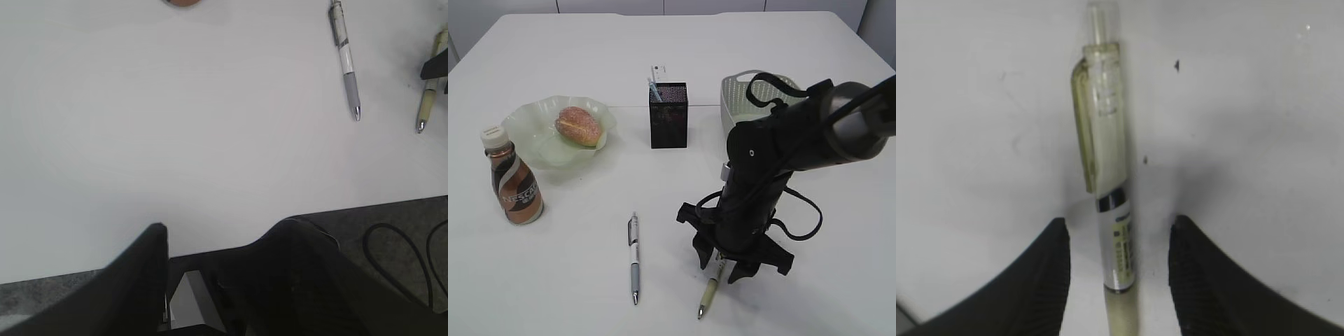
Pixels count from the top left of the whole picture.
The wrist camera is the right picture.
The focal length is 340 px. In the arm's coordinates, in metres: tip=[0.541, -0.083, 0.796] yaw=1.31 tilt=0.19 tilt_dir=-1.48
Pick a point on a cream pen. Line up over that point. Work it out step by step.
Cream pen: pixel (1105, 140)
Going straight down, the gripper lands at: (1118, 226)
Gap right in the picture ~ -0.005 m
Gap up in the picture ~ 0.033 m
Picture right, in the arm's axes = (cos(yaw), sin(yaw)) = (cos(1.31), sin(1.31)) = (0.258, 0.966)
Picture up, in the arm's axes = (-sin(yaw), cos(yaw)) = (-0.966, 0.258)
Move = gap right * picture right + gap up * picture up = -0.005 * (0.258, 0.966) + 0.033 * (-0.966, 0.258) = (-0.033, 0.004) m
New position = tip + move = (0.541, -0.083) + (-0.033, 0.004) = (0.508, -0.079) m
Distance to move = sqrt((-0.033)**2 + 0.004**2) = 0.033 m
Lined up to begin with (within 0.02 m)? 0.033 >= 0.02, so no
